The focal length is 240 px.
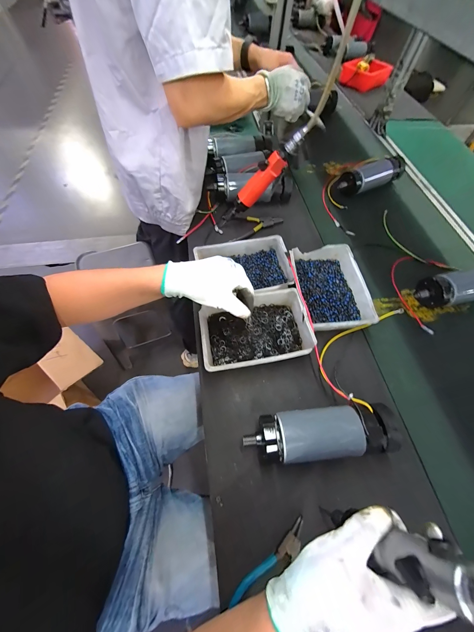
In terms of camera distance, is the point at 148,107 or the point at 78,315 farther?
the point at 148,107

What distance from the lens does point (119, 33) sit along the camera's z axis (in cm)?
39.7

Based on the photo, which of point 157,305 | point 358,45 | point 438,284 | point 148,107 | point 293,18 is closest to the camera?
point 148,107

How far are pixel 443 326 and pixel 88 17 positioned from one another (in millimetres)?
897

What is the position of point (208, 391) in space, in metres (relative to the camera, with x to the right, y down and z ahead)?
(-0.051, 0.138, 0.440)

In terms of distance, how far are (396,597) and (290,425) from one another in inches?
7.30

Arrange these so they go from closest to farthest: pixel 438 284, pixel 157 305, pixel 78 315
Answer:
1. pixel 78 315
2. pixel 438 284
3. pixel 157 305

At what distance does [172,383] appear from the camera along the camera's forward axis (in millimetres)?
613

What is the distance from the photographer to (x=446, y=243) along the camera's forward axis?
0.801 metres

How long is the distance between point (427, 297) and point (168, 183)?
0.636 m

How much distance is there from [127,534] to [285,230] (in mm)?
797

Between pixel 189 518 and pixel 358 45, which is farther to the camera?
pixel 358 45

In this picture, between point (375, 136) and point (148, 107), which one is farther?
point (375, 136)

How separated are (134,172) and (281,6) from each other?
64.3 centimetres

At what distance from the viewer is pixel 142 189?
0.564 m

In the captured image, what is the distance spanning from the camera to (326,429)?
1.190ft

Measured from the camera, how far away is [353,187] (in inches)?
28.97

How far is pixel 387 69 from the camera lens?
117.6 cm

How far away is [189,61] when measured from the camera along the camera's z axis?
0.357 m

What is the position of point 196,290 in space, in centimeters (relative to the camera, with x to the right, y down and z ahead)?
(-6.2, -3.8, 36.2)

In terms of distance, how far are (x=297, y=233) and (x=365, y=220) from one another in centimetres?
21.6

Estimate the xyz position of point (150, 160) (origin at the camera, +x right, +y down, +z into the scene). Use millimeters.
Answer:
(-188, -338, 524)

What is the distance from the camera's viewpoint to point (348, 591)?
0.218 m
